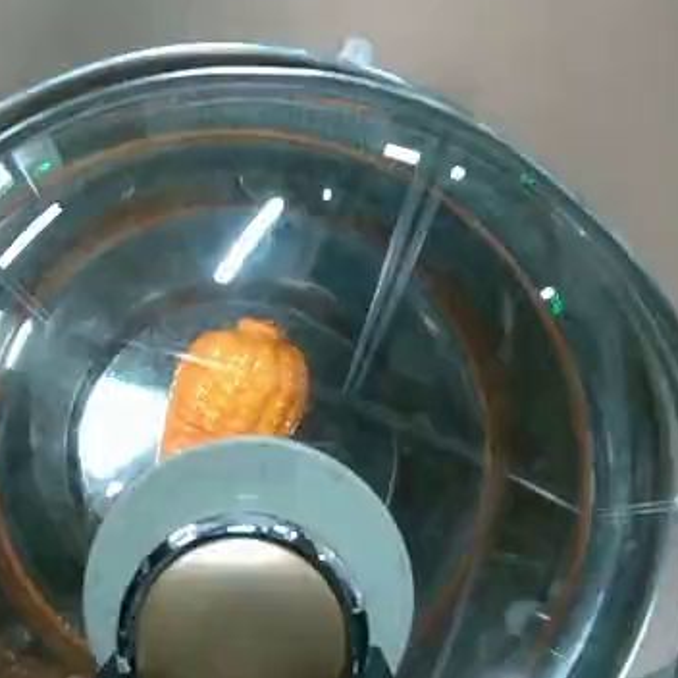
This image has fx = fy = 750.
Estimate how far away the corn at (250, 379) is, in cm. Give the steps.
True size ≈ 4.5 cm
Edges: (170, 392), (307, 370)
Apparent size = sqrt((307 - 170)^2 + (392 - 370)^2) = 139 px
Depth = focal length * true size / apparent size = 750 * 4.5 / 139 = 24.3 cm
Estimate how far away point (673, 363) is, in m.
0.18
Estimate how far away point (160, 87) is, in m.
0.18
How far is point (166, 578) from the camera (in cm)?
13.4
